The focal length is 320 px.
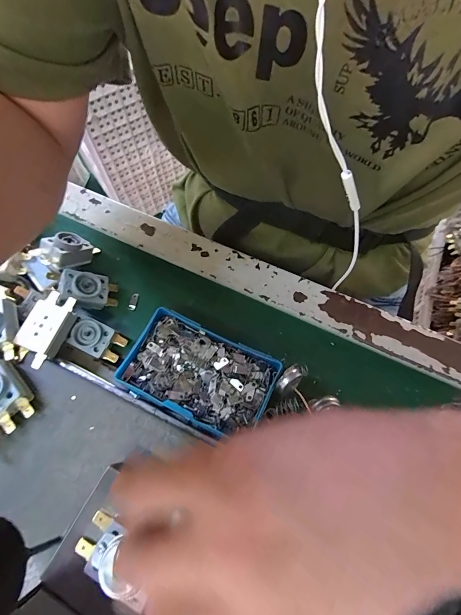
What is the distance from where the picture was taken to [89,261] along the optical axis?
0.313 m

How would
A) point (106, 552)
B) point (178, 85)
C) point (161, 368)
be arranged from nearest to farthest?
point (106, 552) → point (178, 85) → point (161, 368)

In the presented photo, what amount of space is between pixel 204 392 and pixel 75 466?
103mm

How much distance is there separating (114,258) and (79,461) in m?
0.181

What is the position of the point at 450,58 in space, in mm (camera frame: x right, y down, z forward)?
(100, -114, 148)

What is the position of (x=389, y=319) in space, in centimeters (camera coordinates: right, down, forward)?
(14.4, 1.1, 29.2)

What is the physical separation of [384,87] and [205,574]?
232 mm

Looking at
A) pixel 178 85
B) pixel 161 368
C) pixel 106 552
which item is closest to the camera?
pixel 106 552

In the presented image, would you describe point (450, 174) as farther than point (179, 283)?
No

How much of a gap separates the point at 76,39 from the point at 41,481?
10.86 inches

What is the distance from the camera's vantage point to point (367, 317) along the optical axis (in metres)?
0.291

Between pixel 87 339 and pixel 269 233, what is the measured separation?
195mm

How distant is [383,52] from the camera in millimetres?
158

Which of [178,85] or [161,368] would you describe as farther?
[161,368]

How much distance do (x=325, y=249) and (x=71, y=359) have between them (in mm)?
256

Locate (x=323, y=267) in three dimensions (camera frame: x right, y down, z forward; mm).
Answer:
(95, -41, 330)

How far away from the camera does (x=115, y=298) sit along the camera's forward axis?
0.301 m

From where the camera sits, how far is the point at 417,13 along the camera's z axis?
14.2 centimetres

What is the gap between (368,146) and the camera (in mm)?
201

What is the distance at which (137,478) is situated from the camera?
0.129 meters

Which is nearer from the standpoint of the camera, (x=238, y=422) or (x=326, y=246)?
(x=238, y=422)

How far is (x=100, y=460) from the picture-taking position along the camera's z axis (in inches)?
8.83

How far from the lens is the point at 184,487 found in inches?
4.90
